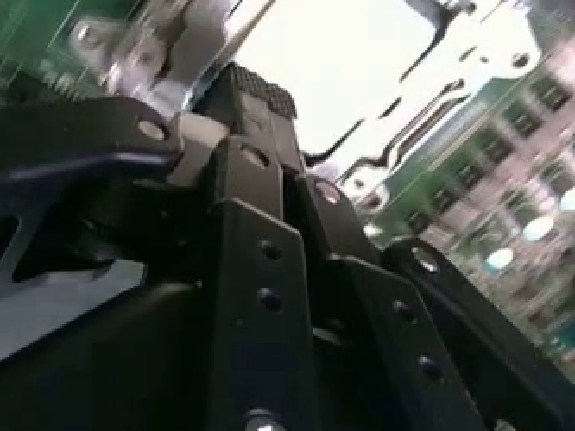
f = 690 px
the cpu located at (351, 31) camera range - 16.1 cm.
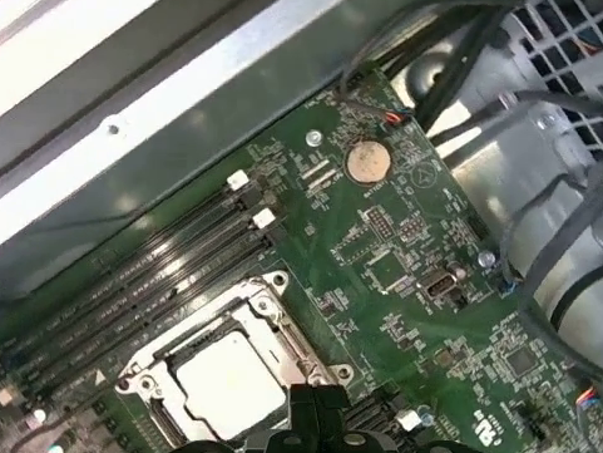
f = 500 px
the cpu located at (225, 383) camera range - 23.9 cm.
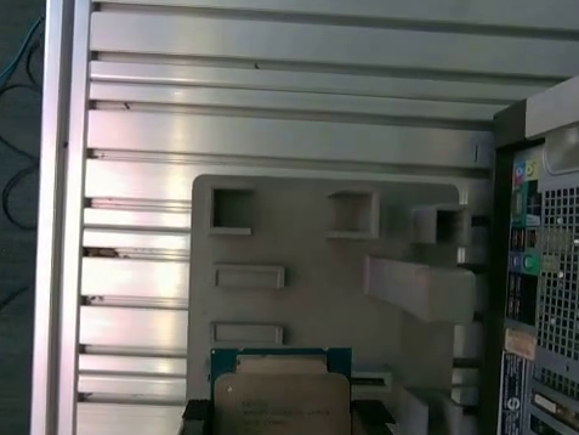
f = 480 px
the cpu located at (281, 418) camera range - 14.7 cm.
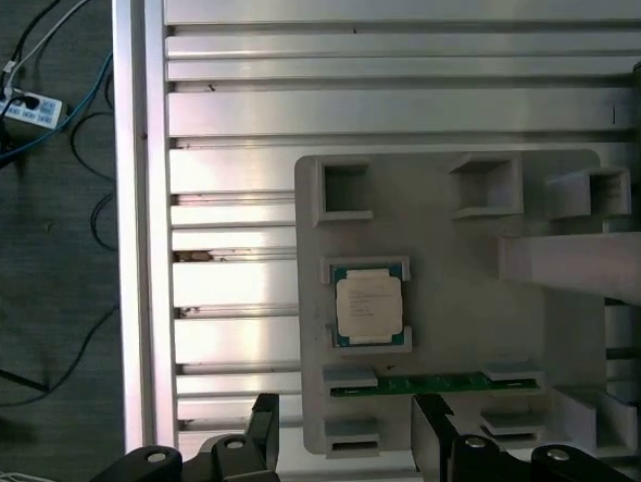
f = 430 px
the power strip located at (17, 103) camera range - 110.3 cm.
